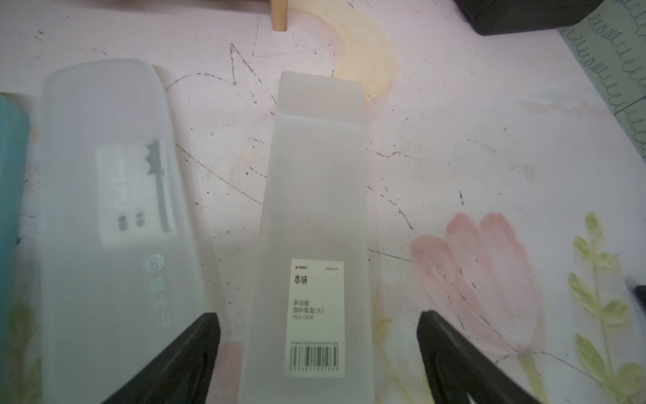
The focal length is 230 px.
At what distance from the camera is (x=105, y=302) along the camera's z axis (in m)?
0.13

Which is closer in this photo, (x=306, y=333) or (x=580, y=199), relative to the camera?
(x=306, y=333)

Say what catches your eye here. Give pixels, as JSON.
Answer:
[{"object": "labelled clear case", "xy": [315, 228]}]

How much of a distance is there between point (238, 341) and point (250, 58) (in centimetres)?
22.8

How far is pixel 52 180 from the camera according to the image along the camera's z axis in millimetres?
148

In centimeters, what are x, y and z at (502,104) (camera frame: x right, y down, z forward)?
(20.5, -9.6, 25.3)

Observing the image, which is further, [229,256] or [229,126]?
[229,126]

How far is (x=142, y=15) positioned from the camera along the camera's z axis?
220 millimetres

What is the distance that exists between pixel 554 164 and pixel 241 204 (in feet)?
1.02

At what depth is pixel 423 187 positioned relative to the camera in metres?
0.20

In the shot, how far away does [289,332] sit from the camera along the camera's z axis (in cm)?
13.2

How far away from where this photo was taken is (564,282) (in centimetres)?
18.7

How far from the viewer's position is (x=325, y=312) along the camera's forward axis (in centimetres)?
13.7

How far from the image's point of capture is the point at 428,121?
0.23 metres

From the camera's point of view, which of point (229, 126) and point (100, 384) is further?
point (229, 126)

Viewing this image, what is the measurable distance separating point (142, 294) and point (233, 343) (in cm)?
6.0

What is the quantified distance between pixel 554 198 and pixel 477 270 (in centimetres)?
11.9

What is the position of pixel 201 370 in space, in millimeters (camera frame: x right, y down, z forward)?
(-44, 60, 84)
